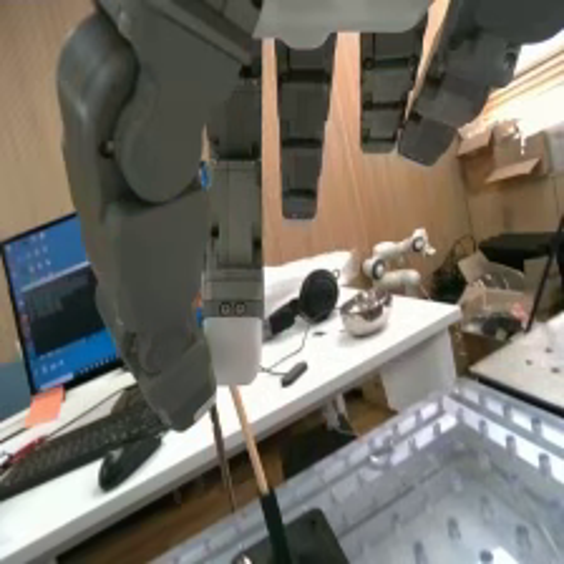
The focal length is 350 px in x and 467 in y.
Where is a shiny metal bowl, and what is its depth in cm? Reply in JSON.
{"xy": [366, 313], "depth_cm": 70.5}
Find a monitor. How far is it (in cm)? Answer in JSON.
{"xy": [66, 338], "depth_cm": 86.4}
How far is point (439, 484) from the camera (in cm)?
23.8
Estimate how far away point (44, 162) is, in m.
2.289
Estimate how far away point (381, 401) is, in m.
2.038
